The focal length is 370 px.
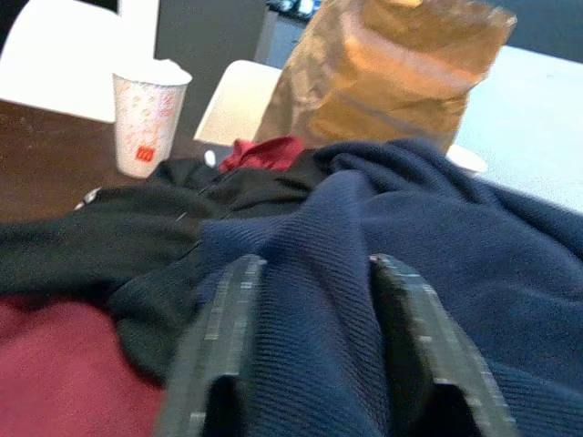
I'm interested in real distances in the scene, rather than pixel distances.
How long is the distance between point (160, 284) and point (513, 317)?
0.11 m

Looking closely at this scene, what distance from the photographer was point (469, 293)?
11.6cm

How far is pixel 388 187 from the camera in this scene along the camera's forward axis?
164 mm

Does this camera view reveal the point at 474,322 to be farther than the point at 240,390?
Yes

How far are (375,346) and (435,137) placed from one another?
0.26 metres

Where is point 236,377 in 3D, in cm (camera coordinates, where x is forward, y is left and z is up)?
(6.5, 1.0, -2.8)

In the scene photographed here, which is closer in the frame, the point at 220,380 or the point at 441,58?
the point at 220,380

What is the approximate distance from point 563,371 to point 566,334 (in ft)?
0.03

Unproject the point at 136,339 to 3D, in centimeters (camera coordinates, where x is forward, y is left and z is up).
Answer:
(12.2, 5.2, -4.1)

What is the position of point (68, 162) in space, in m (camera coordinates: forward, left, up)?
(0.418, 0.253, 0.061)

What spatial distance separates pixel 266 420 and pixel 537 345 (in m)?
0.08

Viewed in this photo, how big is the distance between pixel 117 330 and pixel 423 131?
0.26 metres

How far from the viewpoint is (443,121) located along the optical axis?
0.971 feet

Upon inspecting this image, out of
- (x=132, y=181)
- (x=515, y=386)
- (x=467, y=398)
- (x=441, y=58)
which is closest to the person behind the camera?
(x=467, y=398)

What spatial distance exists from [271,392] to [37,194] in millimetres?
376

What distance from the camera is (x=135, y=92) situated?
0.39 m

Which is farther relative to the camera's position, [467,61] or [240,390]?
[467,61]

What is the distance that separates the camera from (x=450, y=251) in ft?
0.41

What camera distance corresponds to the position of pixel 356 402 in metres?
0.07

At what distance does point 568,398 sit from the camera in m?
0.08

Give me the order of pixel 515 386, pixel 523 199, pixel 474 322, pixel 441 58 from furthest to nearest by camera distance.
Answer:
pixel 441 58, pixel 523 199, pixel 474 322, pixel 515 386

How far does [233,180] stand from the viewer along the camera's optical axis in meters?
0.25

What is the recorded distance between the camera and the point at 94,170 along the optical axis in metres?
0.42
